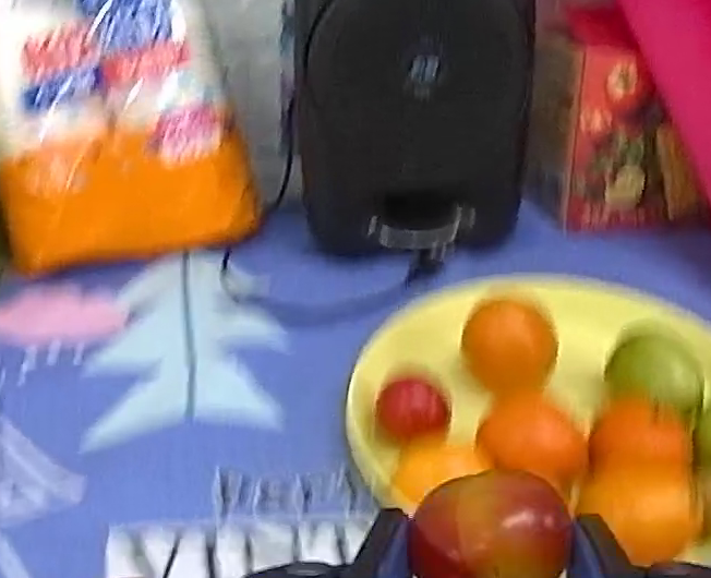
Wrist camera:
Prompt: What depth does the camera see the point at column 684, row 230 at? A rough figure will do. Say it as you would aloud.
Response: forty-eight centimetres

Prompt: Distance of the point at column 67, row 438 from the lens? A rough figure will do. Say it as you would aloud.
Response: thirty-two centimetres

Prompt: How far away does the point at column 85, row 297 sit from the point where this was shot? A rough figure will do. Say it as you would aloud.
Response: forty-two centimetres

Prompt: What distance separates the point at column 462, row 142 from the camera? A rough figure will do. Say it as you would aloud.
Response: forty-two centimetres

